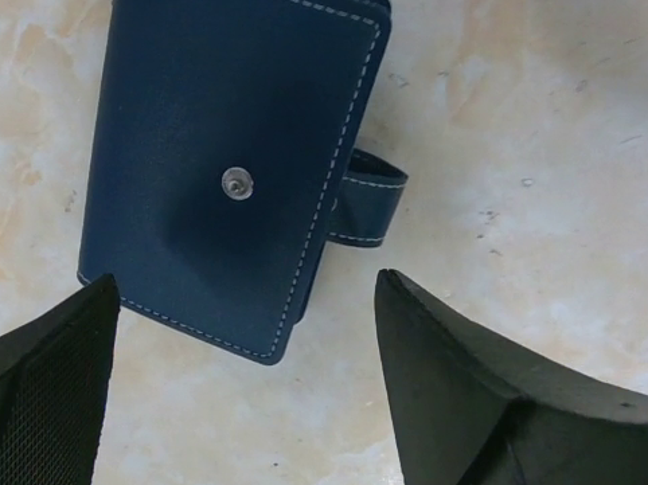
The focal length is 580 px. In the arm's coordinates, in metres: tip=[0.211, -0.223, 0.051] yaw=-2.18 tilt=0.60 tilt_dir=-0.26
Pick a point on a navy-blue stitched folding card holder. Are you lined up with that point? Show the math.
Navy-blue stitched folding card holder: at (234, 182)
Where the gripper would land if lowered straight down: (259, 267)
Error right in the image ~ -0.007 m
Error up in the image ~ 0.023 m
Image right, in the arm's axes = (cos(yaw), sin(yaw)) = (cos(-2.18), sin(-2.18)) = (-0.572, -0.820)
Image up, in the arm's axes = (-sin(yaw), cos(yaw)) = (0.820, -0.572)
Move = error right * image right + error up * image up = -0.007 * (-0.572, -0.820) + 0.023 * (0.820, -0.572) = (0.023, -0.007) m
Goal = tip + move = (0.211, -0.223) + (0.023, -0.007) = (0.234, -0.230) m
Distance to move = sqrt(0.023**2 + (-0.007)**2) = 0.024 m
Lined up (within 0.02 m)? 0.024 >= 0.02, so no
